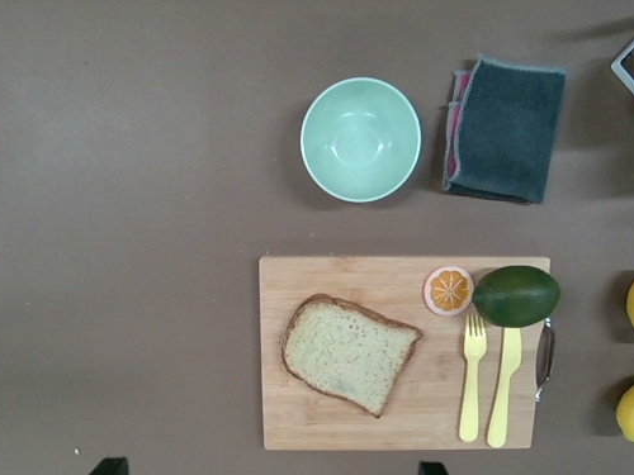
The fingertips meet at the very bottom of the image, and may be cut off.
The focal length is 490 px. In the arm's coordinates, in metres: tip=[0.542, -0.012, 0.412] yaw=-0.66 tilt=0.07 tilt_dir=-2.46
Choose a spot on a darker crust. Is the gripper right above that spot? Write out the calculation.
Darker crust: at (320, 298)
Where the gripper would land: (302, 282)
Error right in the picture ≈ 0.019 m
Error up in the picture ≈ -0.017 m
Picture right, in the arm's axes = (cos(yaw), sin(yaw)) = (cos(-0.66), sin(-0.66)) = (0.790, -0.613)
Picture up, in the arm's axes = (-sin(yaw), cos(yaw)) = (0.613, 0.790)
Move = error right · picture right + error up · picture up = 0.019 · (0.790, -0.613) + (-0.017) · (0.613, 0.790) = (0.005, -0.025) m
Goal = tip + move = (0.542, -0.012) + (0.005, -0.025) = (0.547, -0.037) m
Length of the move = √(0.005² + (-0.025)²) = 0.025 m
Lined up (within 0.02 m)? 0.025 ≥ 0.02, so no
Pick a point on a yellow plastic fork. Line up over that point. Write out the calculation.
Yellow plastic fork: at (474, 331)
Where the gripper would land: (302, 282)
Error right in the picture ≈ 0.196 m
Error up in the picture ≈ -0.057 m
Picture right, in the arm's axes = (cos(yaw), sin(yaw)) = (cos(-0.66), sin(-0.66)) = (0.790, -0.613)
Picture up, in the arm's axes = (-sin(yaw), cos(yaw)) = (0.613, 0.790)
Move = error right · picture right + error up · picture up = 0.196 · (0.790, -0.613) + (-0.057) · (0.613, 0.790) = (0.120, -0.165) m
Goal = tip + move = (0.542, -0.012) + (0.120, -0.165) = (0.662, -0.177) m
Length of the move = √(0.120² + (-0.165)²) = 0.204 m
Lined up before moving (within 0.02 m)? 0.204 ≥ 0.02, so no
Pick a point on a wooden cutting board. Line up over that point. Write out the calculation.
Wooden cutting board: at (304, 418)
Where the gripper would land: (302, 282)
Error right in the picture ≈ 0.000 m
Error up in the picture ≈ -0.167 m
Picture right, in the arm's axes = (cos(yaw), sin(yaw)) = (cos(-0.66), sin(-0.66)) = (0.790, -0.613)
Picture up, in the arm's axes = (-sin(yaw), cos(yaw)) = (0.613, 0.790)
Move = error right · picture right + error up · picture up = 0.000 · (0.790, -0.613) + (-0.167) · (0.613, 0.790) = (-0.102, -0.132) m
Goal = tip + move = (0.542, -0.012) + (-0.102, -0.132) = (0.440, -0.144) m
Length of the move = √((-0.102)² + (-0.132)²) = 0.167 m
Lined up before moving (within 0.02 m)? 0.167 ≥ 0.02, so no
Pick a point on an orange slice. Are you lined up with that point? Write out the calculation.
Orange slice: at (449, 285)
Where the gripper would land: (302, 282)
Error right in the picture ≈ 0.165 m
Error up in the picture ≈ -0.004 m
Picture right, in the arm's axes = (cos(yaw), sin(yaw)) = (cos(-0.66), sin(-0.66)) = (0.790, -0.613)
Picture up, in the arm's axes = (-sin(yaw), cos(yaw)) = (0.613, 0.790)
Move = error right · picture right + error up · picture up = 0.165 · (0.790, -0.613) + (-0.004) · (0.613, 0.790) = (0.128, -0.104) m
Goal = tip + move = (0.542, -0.012) + (0.128, -0.104) = (0.670, -0.116) m
Length of the move = √(0.128² + (-0.104)²) = 0.165 m
Lined up (within 0.02 m)? 0.165 ≥ 0.02, so no
